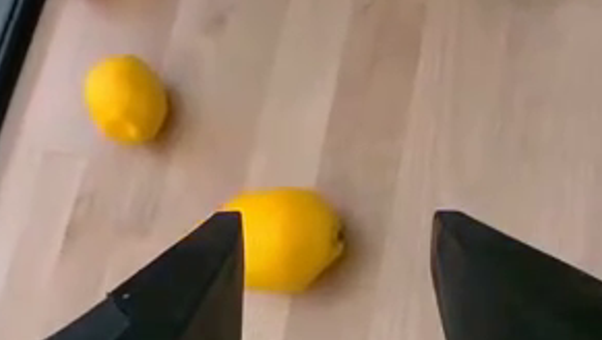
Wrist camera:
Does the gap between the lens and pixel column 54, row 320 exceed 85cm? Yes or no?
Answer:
No
